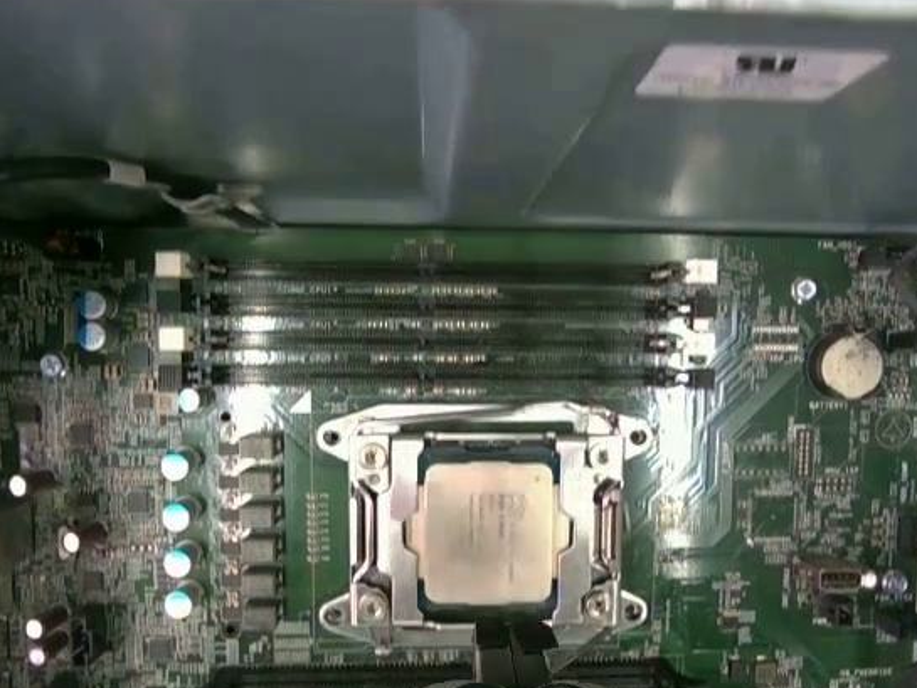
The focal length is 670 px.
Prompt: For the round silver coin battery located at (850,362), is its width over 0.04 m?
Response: No.

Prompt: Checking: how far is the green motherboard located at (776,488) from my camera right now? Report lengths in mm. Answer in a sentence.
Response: The green motherboard located at (776,488) lies at roughly 213 mm from the camera.

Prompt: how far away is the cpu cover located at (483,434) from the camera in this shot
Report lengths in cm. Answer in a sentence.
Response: Along the camera's viewing axis, the cpu cover located at (483,434) is 20.1 cm out.

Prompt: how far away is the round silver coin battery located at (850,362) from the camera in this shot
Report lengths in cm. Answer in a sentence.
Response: From the lens, the round silver coin battery located at (850,362) is about 20.5 cm away.

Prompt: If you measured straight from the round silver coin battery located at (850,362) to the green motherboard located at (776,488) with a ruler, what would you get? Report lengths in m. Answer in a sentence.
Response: The distance of the round silver coin battery located at (850,362) from the green motherboard located at (776,488) is about 0.045 m.

